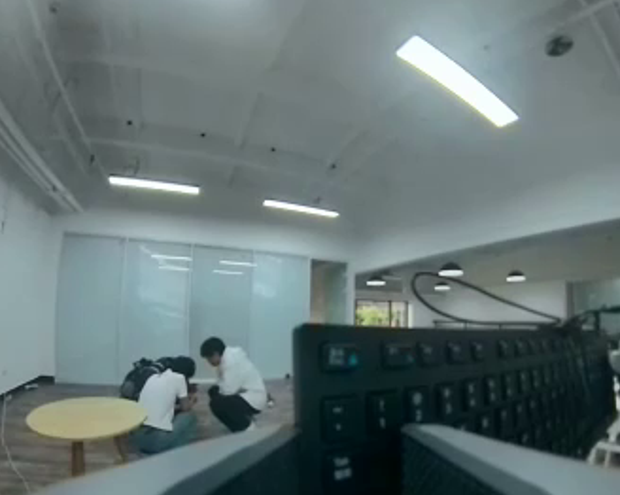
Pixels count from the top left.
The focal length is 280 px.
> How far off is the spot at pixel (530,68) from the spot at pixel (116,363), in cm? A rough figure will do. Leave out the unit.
578
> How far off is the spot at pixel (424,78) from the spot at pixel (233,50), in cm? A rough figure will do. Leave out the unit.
178
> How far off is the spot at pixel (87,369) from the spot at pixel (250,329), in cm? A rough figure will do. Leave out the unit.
240
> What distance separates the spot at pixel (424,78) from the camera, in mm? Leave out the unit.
2551
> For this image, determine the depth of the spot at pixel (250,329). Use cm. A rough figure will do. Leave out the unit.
428
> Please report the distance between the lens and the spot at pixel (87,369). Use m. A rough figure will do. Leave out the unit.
3.17
